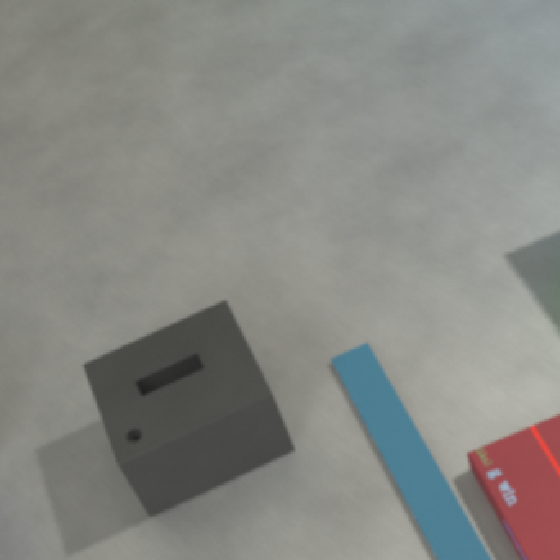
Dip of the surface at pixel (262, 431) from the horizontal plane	90°
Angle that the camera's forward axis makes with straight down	45°
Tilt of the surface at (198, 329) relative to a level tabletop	0°
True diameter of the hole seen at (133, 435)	0.8cm
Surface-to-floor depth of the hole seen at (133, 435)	0.5cm
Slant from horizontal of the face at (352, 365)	0°
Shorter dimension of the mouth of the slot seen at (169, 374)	1.0cm
